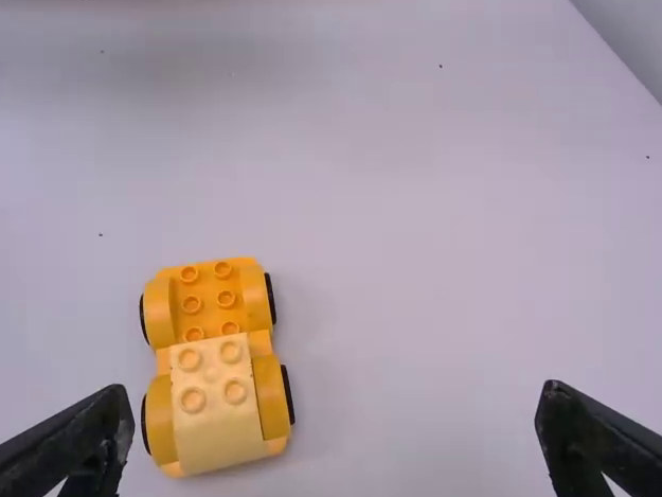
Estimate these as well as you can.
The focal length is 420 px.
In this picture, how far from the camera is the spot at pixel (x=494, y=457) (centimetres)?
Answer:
19.3 cm
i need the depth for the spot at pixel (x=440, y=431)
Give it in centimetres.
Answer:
19.7 cm
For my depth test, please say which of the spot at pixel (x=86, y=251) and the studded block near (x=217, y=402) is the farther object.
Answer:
the spot at pixel (x=86, y=251)
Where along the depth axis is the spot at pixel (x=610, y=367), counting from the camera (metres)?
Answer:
0.222 m
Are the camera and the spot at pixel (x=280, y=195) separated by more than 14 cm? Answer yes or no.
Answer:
yes
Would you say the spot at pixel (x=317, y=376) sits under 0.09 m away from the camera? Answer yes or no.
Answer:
no
